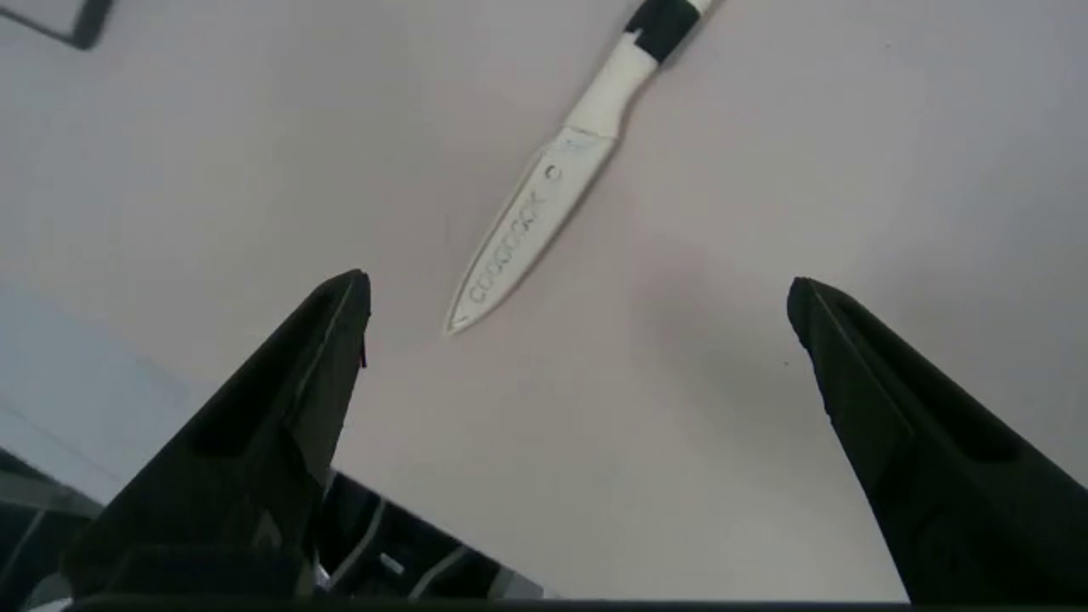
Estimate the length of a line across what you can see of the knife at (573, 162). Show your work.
Real span ≈ 3.0 cm
Edge pixels: (548, 144), (597, 178)
Span in the image = √((597 − 548)² + (178 − 144)²) = 60 px
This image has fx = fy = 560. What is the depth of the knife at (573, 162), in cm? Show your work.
Depth = focal length × real span ÷ span in the image = 560 × 3.0 ÷ 60 = 28.0 cm
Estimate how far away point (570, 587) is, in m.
0.270
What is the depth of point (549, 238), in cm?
27.4
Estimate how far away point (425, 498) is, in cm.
29.0
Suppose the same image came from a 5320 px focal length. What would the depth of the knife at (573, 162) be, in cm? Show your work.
Depth = focal length × real span ÷ span in the image = 5320 × 3.0 ÷ 60 = 266.0 cm
